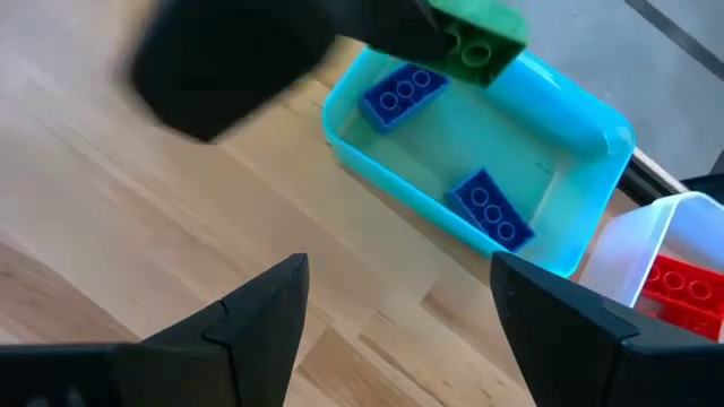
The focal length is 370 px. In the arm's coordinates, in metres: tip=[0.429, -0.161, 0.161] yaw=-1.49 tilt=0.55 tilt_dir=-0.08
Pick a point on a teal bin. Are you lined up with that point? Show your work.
Teal bin: at (528, 129)
Going straight down, the gripper lands at: (361, 270)
Error right in the image ~ 0.141 m
Error up in the image ~ 0.117 m
Image right, in the arm's axes = (cos(yaw), sin(yaw)) = (cos(-1.49), sin(-1.49)) = (0.081, -0.997)
Image up, in the arm's axes = (-sin(yaw), cos(yaw)) = (0.997, 0.081)
Move = error right * image right + error up * image up = 0.141 * (0.081, -0.997) + 0.117 * (0.997, 0.081) = (0.128, -0.131) m
New position = tip + move = (0.429, -0.161) + (0.128, -0.131) = (0.557, -0.292) m
Distance to move = sqrt(0.128**2 + (-0.131)**2) = 0.183 m
Lined up (within 0.02 m)? 0.183 >= 0.02, so no
